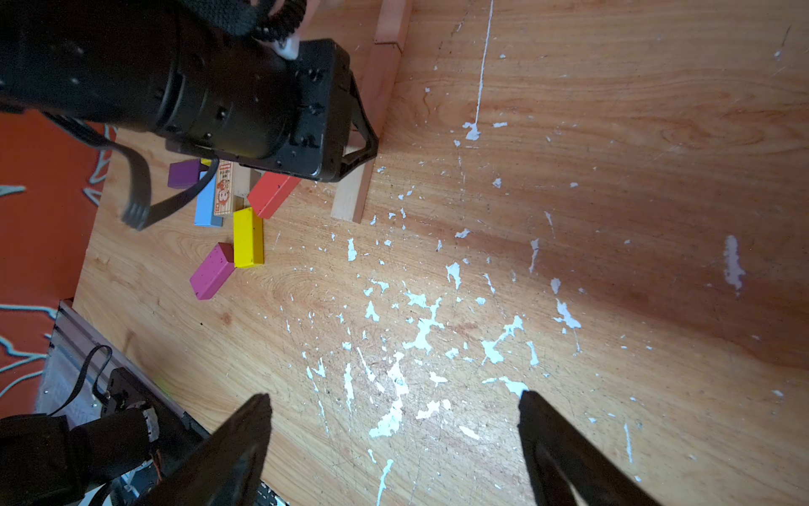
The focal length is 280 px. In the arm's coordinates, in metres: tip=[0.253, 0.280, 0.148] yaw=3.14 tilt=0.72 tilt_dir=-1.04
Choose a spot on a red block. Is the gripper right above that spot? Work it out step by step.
Red block: at (274, 187)
Where the gripper would land: (468, 342)
Offset right in the image: about -0.190 m
Offset up in the image: about 0.133 m
Image right, in the arm's axes = (cos(yaw), sin(yaw)) = (cos(3.14), sin(3.14)) = (-1.000, 0.002)
Image up, in the arm's axes = (-sin(yaw), cos(yaw)) = (-0.002, -1.000)
Move = offset right * image right + offset up * image up = -0.190 * (-1.000, 0.002) + 0.133 * (-0.002, -1.000) = (0.190, -0.133) m
Goal = tip + move = (0.253, 0.280) + (0.190, -0.133) = (0.443, 0.147) m
Length of the move = sqrt(0.190^2 + (-0.133)^2) = 0.232 m
Lined up (within 0.02 m)? 0.232 >= 0.02, so no
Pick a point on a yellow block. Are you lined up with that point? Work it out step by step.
Yellow block: at (248, 225)
Where the gripper would land: (468, 342)
Offset right in the image: about -0.224 m
Offset up in the image: about 0.098 m
Image right, in the arm's axes = (cos(yaw), sin(yaw)) = (cos(3.14), sin(3.14)) = (-1.000, 0.002)
Image up, in the arm's axes = (-sin(yaw), cos(yaw)) = (-0.002, -1.000)
Move = offset right * image right + offset up * image up = -0.224 * (-1.000, 0.002) + 0.098 * (-0.002, -1.000) = (0.224, -0.098) m
Goal = tip + move = (0.253, 0.280) + (0.224, -0.098) = (0.477, 0.182) m
Length of the move = sqrt(0.224^2 + (-0.098)^2) = 0.244 m
Lined up (within 0.02 m)? 0.244 >= 0.02, so no
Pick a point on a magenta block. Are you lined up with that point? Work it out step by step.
Magenta block: at (212, 275)
Where the gripper would land: (468, 342)
Offset right in the image: about -0.276 m
Offset up in the image: about 0.050 m
Image right, in the arm's axes = (cos(yaw), sin(yaw)) = (cos(3.14), sin(3.14)) = (-1.000, 0.002)
Image up, in the arm's axes = (-sin(yaw), cos(yaw)) = (-0.002, -1.000)
Move = offset right * image right + offset up * image up = -0.276 * (-1.000, 0.002) + 0.050 * (-0.002, -1.000) = (0.276, -0.051) m
Goal = tip + move = (0.253, 0.280) + (0.276, -0.051) = (0.529, 0.229) m
Length of the move = sqrt(0.276^2 + (-0.051)^2) = 0.281 m
Lined up (within 0.02 m)? 0.281 >= 0.02, so no
